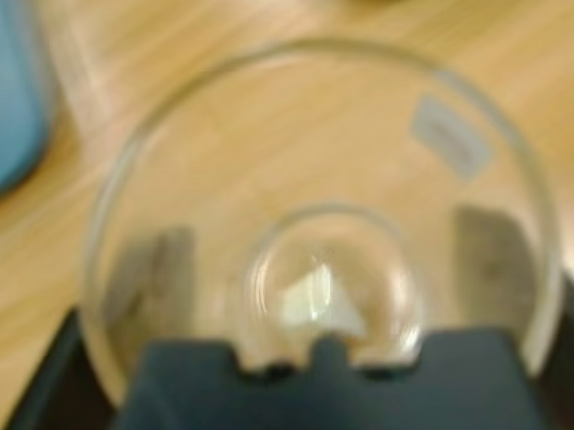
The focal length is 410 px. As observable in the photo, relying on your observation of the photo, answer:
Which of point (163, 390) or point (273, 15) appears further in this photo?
point (273, 15)

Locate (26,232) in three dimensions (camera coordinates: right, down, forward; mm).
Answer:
(-119, 8, 197)

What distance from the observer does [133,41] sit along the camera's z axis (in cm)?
21.1

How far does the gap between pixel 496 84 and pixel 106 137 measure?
17.7cm

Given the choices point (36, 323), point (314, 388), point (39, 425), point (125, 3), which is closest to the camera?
point (314, 388)

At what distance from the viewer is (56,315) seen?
0.607ft

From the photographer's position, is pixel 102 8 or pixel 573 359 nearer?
pixel 573 359

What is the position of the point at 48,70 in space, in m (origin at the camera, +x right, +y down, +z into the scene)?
(-0.116, -0.070, 0.215)

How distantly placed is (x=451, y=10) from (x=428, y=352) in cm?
18.0

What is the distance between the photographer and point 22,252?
0.195 m

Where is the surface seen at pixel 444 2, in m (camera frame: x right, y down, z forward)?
(0.071, -0.095, 0.185)

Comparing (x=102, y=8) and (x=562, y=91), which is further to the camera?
(x=102, y=8)

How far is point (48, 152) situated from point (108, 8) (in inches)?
3.05

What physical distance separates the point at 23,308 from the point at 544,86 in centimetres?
24.7

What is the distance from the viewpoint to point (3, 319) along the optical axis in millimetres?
189

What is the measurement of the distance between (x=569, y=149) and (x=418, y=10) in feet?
0.295

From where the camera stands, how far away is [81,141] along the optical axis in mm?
203

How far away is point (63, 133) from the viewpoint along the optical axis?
0.206 meters

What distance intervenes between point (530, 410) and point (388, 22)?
0.182 m

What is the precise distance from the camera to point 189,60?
0.203 m

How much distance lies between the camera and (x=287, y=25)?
197 millimetres

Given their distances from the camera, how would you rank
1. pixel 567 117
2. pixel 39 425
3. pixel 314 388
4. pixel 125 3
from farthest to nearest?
pixel 125 3 → pixel 567 117 → pixel 39 425 → pixel 314 388

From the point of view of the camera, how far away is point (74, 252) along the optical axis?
0.191 meters
